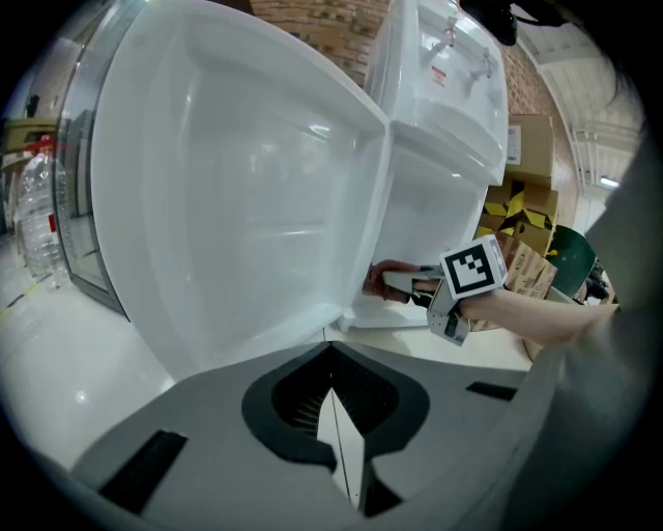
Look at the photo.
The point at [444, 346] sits 32.0 cm from the camera.
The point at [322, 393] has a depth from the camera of 9.0 cm.
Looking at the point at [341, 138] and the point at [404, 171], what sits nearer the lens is the point at [341, 138].
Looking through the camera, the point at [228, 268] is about 13.7 cm away.
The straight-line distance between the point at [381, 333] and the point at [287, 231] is 29.9 cm.
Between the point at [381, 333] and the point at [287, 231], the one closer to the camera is the point at [287, 231].
